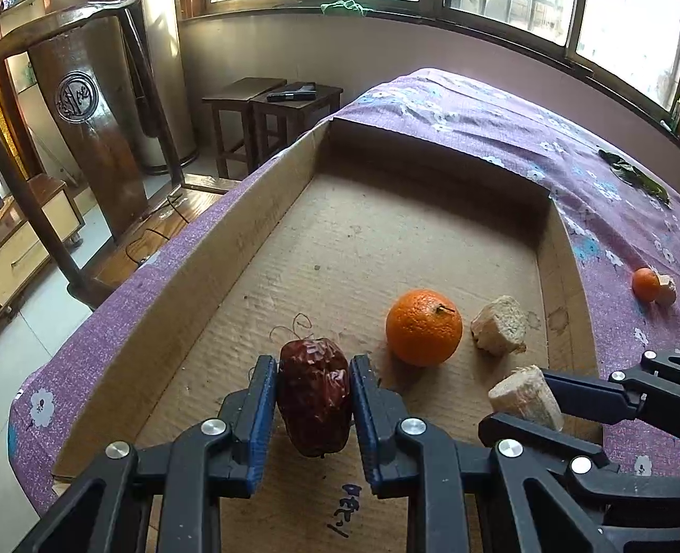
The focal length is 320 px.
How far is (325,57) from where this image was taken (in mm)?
1229

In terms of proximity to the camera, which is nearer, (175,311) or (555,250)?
(175,311)

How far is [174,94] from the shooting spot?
1.377 m

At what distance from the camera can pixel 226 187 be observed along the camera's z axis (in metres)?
0.719

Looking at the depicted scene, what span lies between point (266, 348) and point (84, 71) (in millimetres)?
649

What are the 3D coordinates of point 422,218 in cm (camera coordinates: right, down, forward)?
(6.1, -4.2, 23.0)

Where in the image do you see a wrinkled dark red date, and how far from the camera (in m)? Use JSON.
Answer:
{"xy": [312, 396], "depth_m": 0.101}

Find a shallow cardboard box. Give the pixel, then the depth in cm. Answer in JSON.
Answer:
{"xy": [229, 247], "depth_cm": 16.3}

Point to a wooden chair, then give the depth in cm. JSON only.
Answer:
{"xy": [72, 99], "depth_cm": 36.6}

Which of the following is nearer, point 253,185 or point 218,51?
point 253,185

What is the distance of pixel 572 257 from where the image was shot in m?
0.181

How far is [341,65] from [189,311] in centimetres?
146.4

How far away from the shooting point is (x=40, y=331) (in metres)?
0.900

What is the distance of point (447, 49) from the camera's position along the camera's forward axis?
3.312 ft

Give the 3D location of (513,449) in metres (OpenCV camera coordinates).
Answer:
(0.046, 0.044, 0.066)

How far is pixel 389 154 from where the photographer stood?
0.255m

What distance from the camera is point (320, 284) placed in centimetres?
17.9

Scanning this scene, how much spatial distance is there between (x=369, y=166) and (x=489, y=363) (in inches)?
7.26

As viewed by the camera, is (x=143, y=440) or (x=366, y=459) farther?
(x=143, y=440)

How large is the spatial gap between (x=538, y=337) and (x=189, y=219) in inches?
25.38
